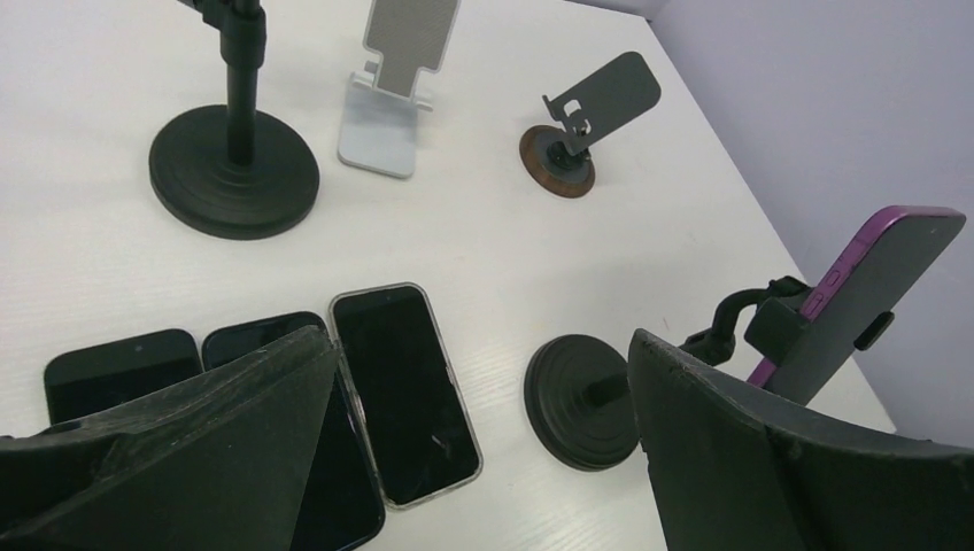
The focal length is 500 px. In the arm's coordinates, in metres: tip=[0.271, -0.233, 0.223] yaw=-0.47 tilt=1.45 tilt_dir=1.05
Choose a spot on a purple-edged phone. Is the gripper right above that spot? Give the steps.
Purple-edged phone: pixel (901, 240)
Spot straight below the gripper: (343, 461)
Error right in the image: about 0.167 m
Error up in the image: about 0.058 m
Image right, in the arm's axes = (cos(yaw), sin(yaw)) = (cos(-0.47), sin(-0.47)) = (0.892, -0.453)
Image up, in the arm's axes = (-sin(yaw), cos(yaw)) = (0.453, 0.892)
Move = error right * image right + error up * image up = 0.167 * (0.892, -0.453) + 0.058 * (0.453, 0.892) = (0.175, -0.024) m
Target = tip + move = (0.271, -0.233) + (0.175, -0.024) = (0.446, -0.257) m
Length of the move = sqrt(0.175^2 + (-0.024)^2) = 0.177 m
Lined up (within 0.02 m)? 0.177 >= 0.02, so no
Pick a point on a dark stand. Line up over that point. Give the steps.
Dark stand: pixel (231, 161)
Spot straight below the gripper: (343, 461)
Error right in the image: about -0.114 m
Error up in the image: about 0.188 m
Image right, in the arm's axes = (cos(yaw), sin(yaw)) = (cos(-0.47), sin(-0.47)) = (0.892, -0.453)
Image up, in the arm's axes = (-sin(yaw), cos(yaw)) = (0.453, 0.892)
Move = error right * image right + error up * image up = -0.114 * (0.892, -0.453) + 0.188 * (0.453, 0.892) = (-0.017, 0.219) m
Target = tip + move = (0.271, -0.233) + (-0.017, 0.219) = (0.254, -0.014) m
Length of the move = sqrt((-0.017)^2 + 0.219^2) = 0.220 m
Lined up before moving (within 0.02 m)? 0.220 >= 0.02, so no
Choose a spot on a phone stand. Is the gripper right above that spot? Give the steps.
Phone stand: pixel (617, 92)
Spot straight below the gripper: (343, 461)
Error right in the image: about 0.177 m
Error up in the image: about 0.331 m
Image right, in the arm's axes = (cos(yaw), sin(yaw)) = (cos(-0.47), sin(-0.47)) = (0.892, -0.453)
Image up, in the arm's axes = (-sin(yaw), cos(yaw)) = (0.453, 0.892)
Move = error right * image right + error up * image up = 0.177 * (0.892, -0.453) + 0.331 * (0.453, 0.892) = (0.308, 0.215) m
Target = tip + move = (0.271, -0.233) + (0.308, 0.215) = (0.579, -0.018) m
Length of the move = sqrt(0.308^2 + 0.215^2) = 0.376 m
Lined up (within 0.02 m)? 0.376 >= 0.02, so no
